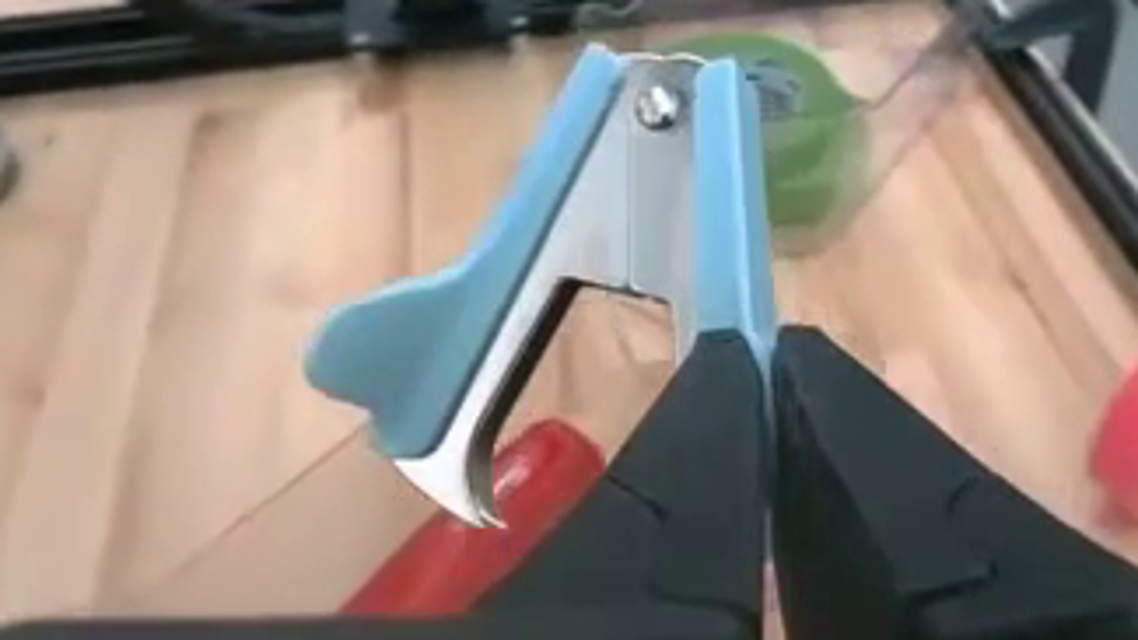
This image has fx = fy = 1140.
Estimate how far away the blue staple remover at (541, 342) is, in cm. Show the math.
Physical span ≈ 5.6 cm
Opposite edges: (411, 479), (758, 118)
Span in pixels = √((758 − 411)² + (479 − 118)²) = 501 px
Depth = focal length × physical span ÷ span in pixels = 1140 × 5.6 ÷ 501 = 12.7 cm
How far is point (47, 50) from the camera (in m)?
0.776
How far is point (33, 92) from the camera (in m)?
0.764
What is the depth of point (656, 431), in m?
0.081
